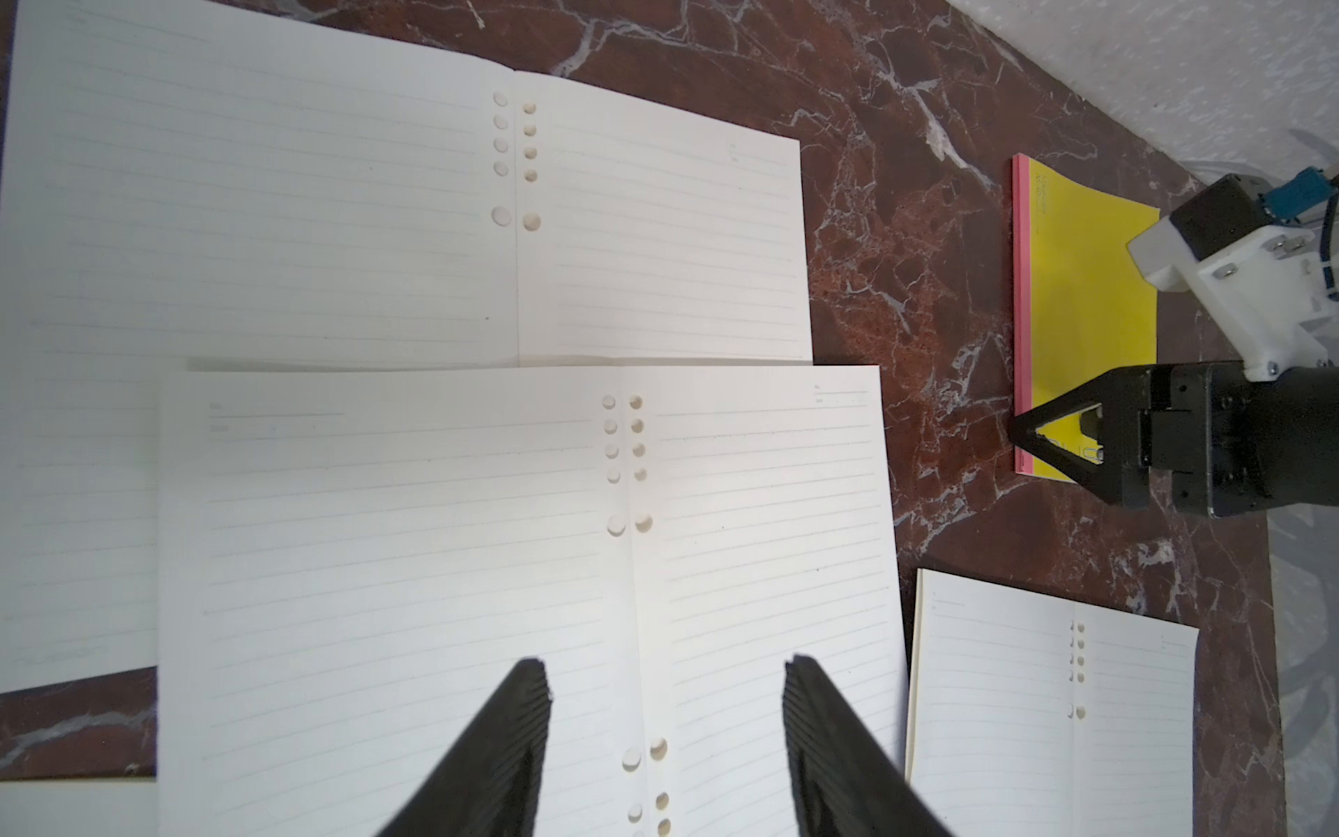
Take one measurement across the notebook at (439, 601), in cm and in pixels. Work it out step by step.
True size ≈ 30.6 cm
Endpoints: (160, 601), (899, 601)
Apparent size = 899 − 160 = 739 px
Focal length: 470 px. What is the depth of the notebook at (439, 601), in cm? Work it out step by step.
Distance = focal length × true size / apparent size = 470 × 30.6 / 739 = 19.5 cm
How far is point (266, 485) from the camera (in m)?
0.157
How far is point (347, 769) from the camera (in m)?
0.159
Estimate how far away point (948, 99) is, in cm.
31.4
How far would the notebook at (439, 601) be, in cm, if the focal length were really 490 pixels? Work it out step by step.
Distance = focal length × true size / apparent size = 490 × 30.6 / 739 = 20.3 cm
